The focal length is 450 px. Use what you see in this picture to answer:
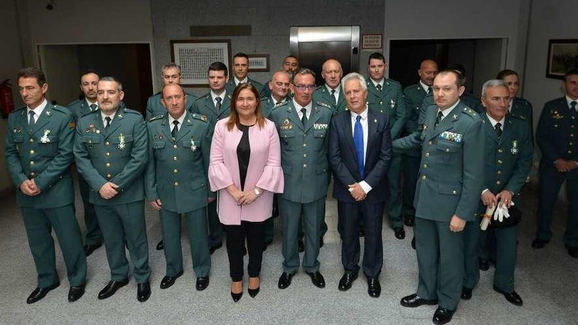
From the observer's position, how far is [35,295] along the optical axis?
3.52 m

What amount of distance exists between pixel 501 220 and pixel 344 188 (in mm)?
1104

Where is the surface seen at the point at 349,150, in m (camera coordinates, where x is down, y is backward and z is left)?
(-0.09, -3.29, -0.44)

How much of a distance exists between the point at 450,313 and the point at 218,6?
209 inches

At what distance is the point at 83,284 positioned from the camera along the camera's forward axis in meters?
3.62

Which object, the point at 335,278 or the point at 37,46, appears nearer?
the point at 335,278

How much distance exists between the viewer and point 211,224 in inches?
172

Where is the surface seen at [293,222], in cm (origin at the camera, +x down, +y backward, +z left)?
(48, -359, -3)

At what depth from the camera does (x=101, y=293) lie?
3525 mm

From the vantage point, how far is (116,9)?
266 inches

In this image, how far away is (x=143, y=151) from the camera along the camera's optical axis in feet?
10.9

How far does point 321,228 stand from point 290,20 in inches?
140

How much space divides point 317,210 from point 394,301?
896mm

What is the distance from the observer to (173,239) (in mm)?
3625

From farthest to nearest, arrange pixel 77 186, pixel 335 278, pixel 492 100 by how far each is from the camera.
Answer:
pixel 77 186, pixel 335 278, pixel 492 100

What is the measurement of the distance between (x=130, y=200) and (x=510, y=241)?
2839 mm

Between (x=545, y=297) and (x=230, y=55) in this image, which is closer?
(x=545, y=297)

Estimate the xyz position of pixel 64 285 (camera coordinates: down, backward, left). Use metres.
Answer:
(1.02, -3.72, 1.86)

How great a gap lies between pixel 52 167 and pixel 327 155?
204 cm

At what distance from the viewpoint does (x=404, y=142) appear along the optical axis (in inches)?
133

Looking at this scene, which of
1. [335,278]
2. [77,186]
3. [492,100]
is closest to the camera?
[492,100]

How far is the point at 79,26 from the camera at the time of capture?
268 inches

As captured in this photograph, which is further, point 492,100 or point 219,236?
point 219,236
